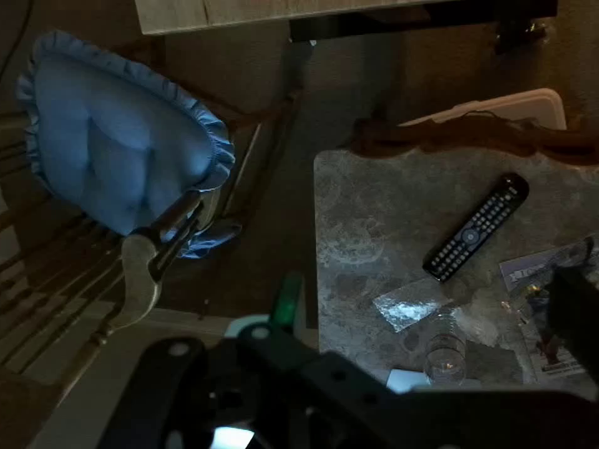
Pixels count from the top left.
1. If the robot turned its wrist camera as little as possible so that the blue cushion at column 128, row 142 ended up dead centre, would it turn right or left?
Left
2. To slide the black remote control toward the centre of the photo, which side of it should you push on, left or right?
Right
